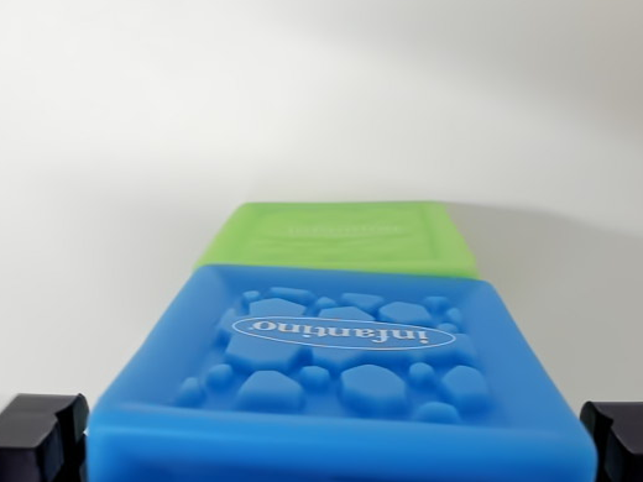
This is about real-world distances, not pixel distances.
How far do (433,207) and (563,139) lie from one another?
0.04 metres

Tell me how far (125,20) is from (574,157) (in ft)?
0.38

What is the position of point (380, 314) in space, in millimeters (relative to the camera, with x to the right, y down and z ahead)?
(9, 12, 100)

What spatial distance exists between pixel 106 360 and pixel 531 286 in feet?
0.39

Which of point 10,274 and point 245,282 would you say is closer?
point 245,282

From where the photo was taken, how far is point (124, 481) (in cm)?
6.9

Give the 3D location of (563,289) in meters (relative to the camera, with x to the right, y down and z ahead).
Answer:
(0.066, 0.013, 0.168)

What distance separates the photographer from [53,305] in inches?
6.88

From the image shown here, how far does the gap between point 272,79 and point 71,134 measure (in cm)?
5.3

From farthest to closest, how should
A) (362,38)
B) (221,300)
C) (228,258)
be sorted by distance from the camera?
(362,38)
(228,258)
(221,300)

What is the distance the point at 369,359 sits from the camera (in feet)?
0.27

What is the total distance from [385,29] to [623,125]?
65mm

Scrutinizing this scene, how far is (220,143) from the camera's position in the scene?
0.16 m

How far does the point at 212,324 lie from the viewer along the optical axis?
9.2cm

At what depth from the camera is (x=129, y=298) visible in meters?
0.17

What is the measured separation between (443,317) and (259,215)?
67 millimetres

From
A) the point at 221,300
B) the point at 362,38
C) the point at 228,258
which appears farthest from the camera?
the point at 362,38

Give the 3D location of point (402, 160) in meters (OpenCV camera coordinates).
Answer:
(0.021, -0.021, 0.160)

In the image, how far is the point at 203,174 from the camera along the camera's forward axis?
0.16 metres

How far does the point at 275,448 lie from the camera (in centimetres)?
6.8

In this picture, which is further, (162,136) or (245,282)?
(162,136)

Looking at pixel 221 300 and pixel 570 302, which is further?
pixel 570 302

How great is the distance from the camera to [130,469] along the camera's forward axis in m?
0.07
